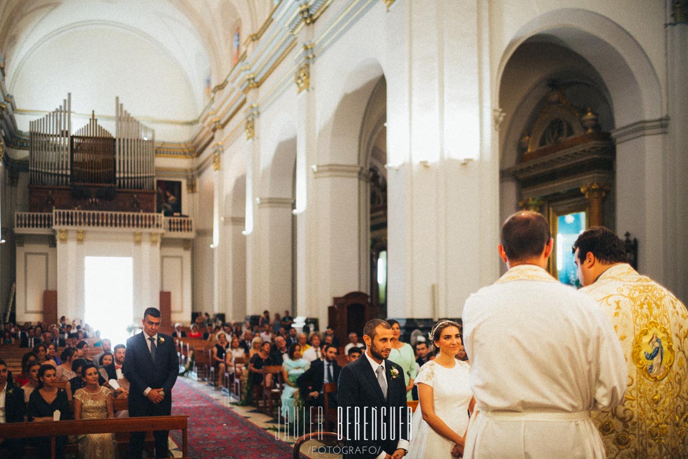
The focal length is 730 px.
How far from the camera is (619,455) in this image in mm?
3363

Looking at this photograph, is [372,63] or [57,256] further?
[57,256]

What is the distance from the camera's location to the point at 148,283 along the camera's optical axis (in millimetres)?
28781

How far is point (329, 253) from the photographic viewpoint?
15758 mm

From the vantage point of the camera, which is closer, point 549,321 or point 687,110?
point 549,321

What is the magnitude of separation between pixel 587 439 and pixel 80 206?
28.5 meters

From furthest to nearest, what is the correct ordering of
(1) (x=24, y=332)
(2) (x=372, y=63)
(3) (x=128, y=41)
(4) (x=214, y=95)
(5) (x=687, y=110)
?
(3) (x=128, y=41) > (4) (x=214, y=95) > (1) (x=24, y=332) > (2) (x=372, y=63) > (5) (x=687, y=110)

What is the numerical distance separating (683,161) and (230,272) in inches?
656

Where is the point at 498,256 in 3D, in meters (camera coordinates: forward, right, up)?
(11.67, 2.47, -0.43)

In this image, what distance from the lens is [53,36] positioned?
3039 cm

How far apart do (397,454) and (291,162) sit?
1691 cm

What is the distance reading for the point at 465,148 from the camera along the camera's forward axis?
37.2 ft

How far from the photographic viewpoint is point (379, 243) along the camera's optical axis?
2423 centimetres

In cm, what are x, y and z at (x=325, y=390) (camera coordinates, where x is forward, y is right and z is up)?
(830, -21, -182)

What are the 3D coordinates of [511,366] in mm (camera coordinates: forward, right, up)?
(2750, 627, -514)

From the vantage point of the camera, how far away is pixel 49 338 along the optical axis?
17.6m

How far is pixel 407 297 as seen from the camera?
11.5m

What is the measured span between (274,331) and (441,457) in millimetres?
14494

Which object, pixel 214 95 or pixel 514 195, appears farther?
pixel 214 95

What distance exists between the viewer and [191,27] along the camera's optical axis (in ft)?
94.0

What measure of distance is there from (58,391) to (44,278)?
73.2ft

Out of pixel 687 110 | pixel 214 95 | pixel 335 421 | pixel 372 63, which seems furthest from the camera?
pixel 214 95

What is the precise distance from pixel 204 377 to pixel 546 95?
9.99 m
